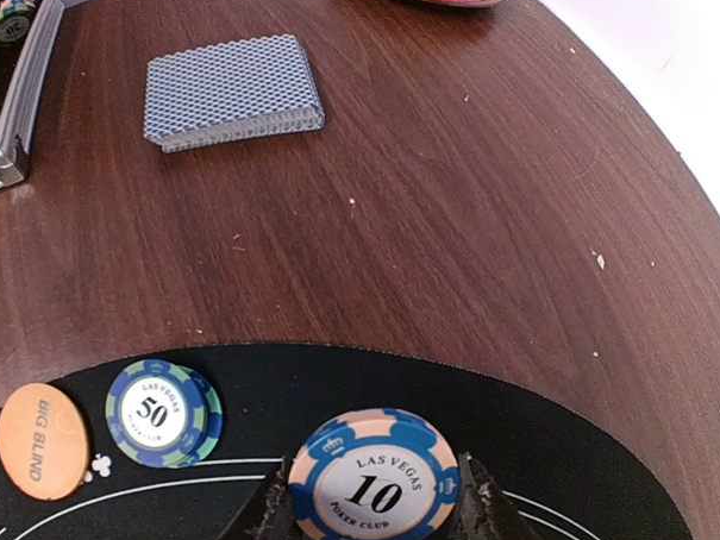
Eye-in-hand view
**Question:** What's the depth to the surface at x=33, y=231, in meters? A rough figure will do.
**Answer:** 0.16 meters

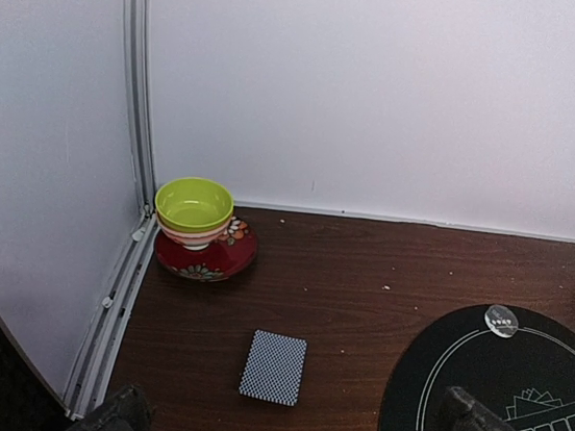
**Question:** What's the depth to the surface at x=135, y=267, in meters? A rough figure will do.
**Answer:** 0.50 meters

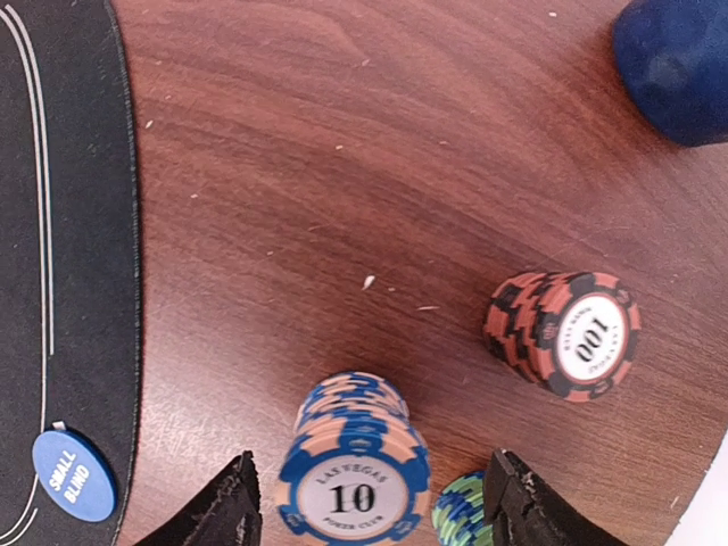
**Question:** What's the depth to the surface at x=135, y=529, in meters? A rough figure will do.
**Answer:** 0.13 meters

